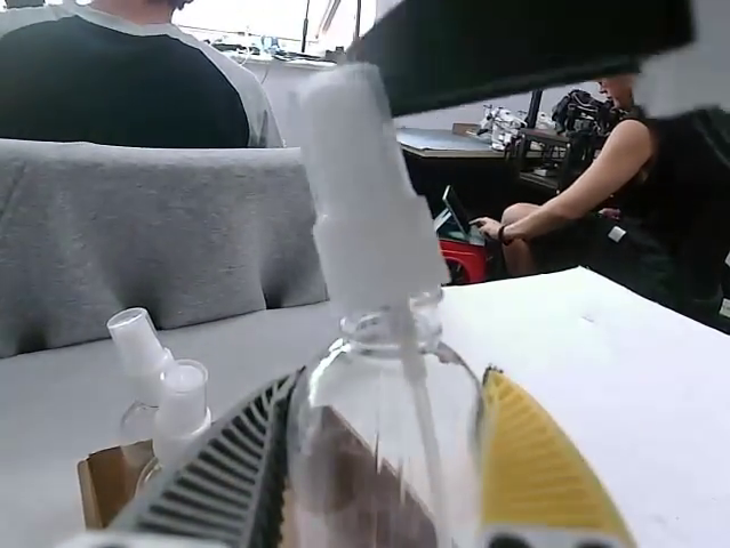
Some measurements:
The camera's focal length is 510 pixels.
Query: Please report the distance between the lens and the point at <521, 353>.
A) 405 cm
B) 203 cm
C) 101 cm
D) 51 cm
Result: D) 51 cm
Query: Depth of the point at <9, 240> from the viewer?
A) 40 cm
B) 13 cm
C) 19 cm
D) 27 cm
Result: A) 40 cm
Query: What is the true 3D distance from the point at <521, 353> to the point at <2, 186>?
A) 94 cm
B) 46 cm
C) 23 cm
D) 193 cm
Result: B) 46 cm
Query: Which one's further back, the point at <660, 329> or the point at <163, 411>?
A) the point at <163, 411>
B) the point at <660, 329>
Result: B) the point at <660, 329>
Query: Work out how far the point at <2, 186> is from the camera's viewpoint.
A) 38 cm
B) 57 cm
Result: A) 38 cm
